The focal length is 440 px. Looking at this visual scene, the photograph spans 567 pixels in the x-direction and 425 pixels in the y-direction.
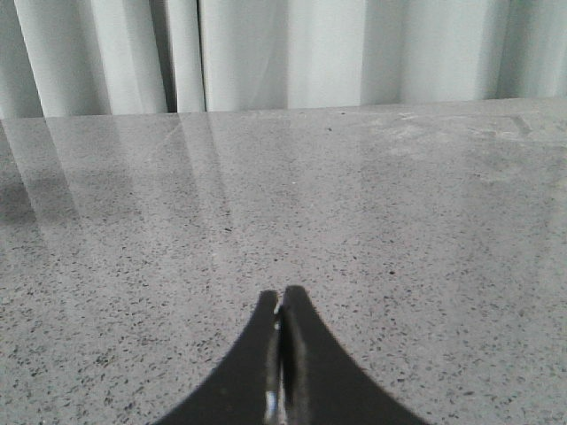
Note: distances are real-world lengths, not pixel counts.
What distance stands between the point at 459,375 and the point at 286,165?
0.28m

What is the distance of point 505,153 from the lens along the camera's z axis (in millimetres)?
442

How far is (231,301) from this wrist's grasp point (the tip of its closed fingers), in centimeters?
14.3

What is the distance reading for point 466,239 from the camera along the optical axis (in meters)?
0.30

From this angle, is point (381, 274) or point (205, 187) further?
point (205, 187)

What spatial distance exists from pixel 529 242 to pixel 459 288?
0.08 meters

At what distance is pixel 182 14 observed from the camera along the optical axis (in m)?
0.59

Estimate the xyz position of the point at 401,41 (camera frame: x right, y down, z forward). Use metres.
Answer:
(0.171, -0.227, 0.619)

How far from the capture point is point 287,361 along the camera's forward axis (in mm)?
93

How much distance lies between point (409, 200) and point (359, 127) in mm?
218

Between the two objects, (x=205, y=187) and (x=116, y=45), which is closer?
(x=205, y=187)

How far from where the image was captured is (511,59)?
63.1 cm

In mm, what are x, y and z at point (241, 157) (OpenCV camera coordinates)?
(-43, -49, 478)

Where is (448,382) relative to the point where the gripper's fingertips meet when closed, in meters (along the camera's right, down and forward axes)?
(0.072, 0.048, 0.079)

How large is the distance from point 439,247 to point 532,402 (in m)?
0.12

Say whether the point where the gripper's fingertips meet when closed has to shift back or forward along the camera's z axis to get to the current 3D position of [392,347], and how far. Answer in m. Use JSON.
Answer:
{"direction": "forward", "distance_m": 0.100}

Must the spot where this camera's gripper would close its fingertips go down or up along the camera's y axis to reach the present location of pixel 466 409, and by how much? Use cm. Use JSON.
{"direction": "down", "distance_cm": 5.4}

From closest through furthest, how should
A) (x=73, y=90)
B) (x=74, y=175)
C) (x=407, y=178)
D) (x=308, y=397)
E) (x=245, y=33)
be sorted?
(x=308, y=397) → (x=407, y=178) → (x=74, y=175) → (x=245, y=33) → (x=73, y=90)

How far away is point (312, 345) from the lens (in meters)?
0.08

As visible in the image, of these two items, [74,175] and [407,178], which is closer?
[407,178]

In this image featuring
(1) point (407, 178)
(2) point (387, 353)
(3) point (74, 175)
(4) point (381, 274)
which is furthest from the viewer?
(3) point (74, 175)

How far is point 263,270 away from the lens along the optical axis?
11.05 inches

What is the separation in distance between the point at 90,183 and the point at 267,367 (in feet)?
1.32

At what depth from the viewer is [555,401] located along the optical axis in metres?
0.18

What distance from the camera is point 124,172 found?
17.92 inches

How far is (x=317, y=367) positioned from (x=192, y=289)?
0.662 feet

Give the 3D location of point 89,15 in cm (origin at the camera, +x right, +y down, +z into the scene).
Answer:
(-27.0, -26.5, 62.4)
